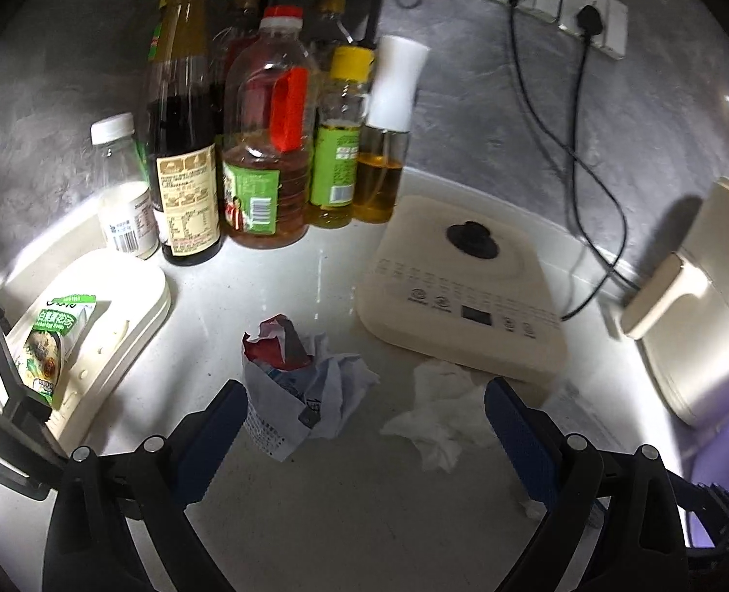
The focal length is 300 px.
Input: Find the depth of the point at <575, 202>. Use centimeters. Format: JSON
Output: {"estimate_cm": 30}
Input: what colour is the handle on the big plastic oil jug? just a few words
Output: bright red
Input: Does the white counter at <346, 497> lie farther from the camera than the cream induction plate at <463, 288>? Format: JSON
Output: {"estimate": false}
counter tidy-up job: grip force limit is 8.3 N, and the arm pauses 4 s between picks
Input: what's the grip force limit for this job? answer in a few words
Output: 8.3 N
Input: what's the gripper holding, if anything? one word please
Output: nothing
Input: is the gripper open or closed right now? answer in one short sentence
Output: the gripper is open.
